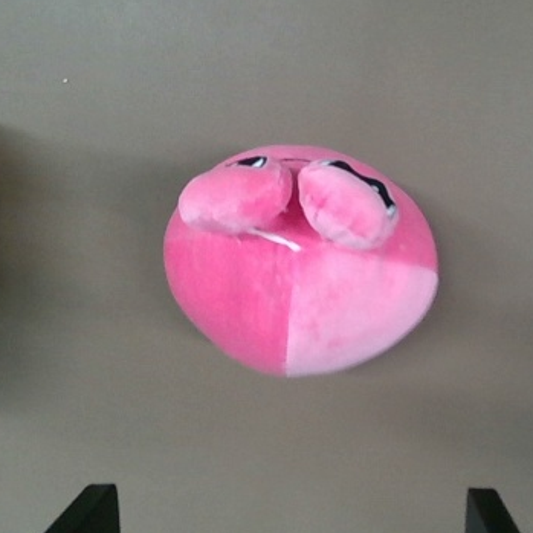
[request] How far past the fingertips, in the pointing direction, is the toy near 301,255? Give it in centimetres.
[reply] The toy near 301,255: 17.8 cm.
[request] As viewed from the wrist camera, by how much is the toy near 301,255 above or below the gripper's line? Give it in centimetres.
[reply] Shift 5.8 cm up to line up.
